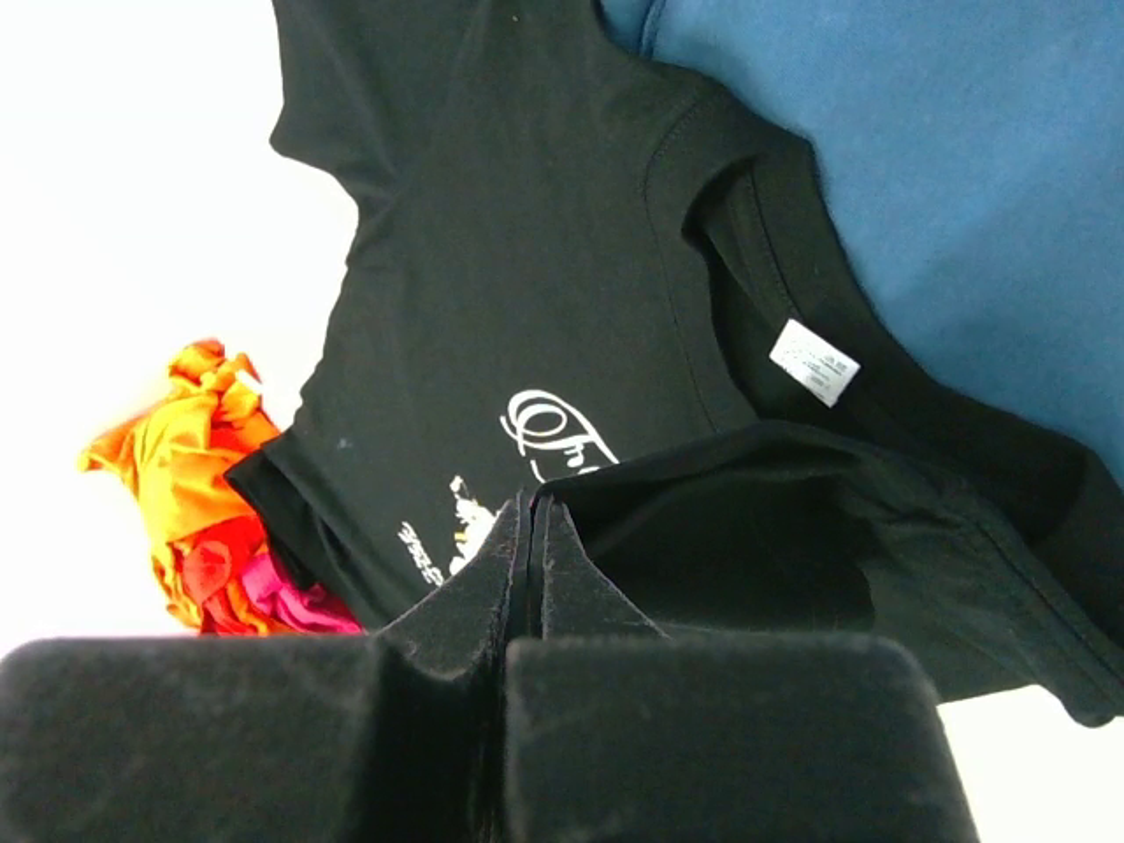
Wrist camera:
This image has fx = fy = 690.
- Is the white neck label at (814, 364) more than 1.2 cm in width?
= Yes
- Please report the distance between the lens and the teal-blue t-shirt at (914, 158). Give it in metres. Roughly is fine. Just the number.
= 0.19
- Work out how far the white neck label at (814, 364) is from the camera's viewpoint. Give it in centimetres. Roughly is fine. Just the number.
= 22
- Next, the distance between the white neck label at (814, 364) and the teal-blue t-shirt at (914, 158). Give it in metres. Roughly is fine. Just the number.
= 0.06
